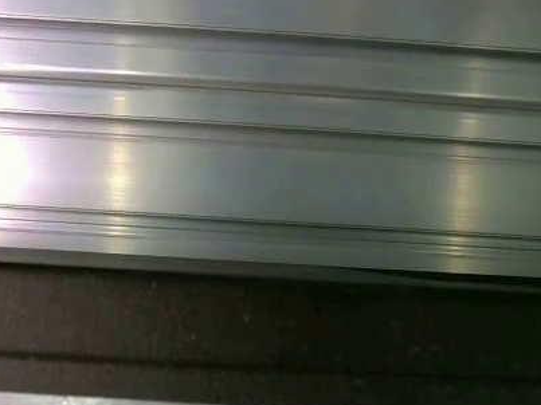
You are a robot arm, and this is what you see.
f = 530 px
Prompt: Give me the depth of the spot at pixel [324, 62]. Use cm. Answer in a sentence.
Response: In camera coordinates, the spot at pixel [324, 62] has a depth of 22.8 centimetres.

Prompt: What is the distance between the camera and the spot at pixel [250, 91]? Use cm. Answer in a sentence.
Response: The scene depth at the spot at pixel [250, 91] is 22.8 centimetres.

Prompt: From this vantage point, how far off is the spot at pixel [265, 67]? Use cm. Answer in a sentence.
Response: From where the picture was taken, the spot at pixel [265, 67] is about 22.8 centimetres away.

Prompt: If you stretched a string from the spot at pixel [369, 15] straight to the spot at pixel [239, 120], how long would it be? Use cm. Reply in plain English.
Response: Straight-line distance, the spot at pixel [369, 15] to the spot at pixel [239, 120]: 7.0 centimetres.

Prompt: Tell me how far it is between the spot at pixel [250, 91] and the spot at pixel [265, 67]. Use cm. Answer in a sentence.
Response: A string stretched from the spot at pixel [250, 91] to the spot at pixel [265, 67] would measure 1.2 centimetres.

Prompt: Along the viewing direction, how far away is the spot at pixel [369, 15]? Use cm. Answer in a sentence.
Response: Along the camera's viewing axis, the spot at pixel [369, 15] is 22.8 centimetres out.

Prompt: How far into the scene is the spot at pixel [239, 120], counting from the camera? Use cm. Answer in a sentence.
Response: The distance from the camera to the spot at pixel [239, 120] comes out to 22.7 centimetres.

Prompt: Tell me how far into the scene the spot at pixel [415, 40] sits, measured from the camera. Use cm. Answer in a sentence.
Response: The distance between the lens and the spot at pixel [415, 40] is 22.6 centimetres.

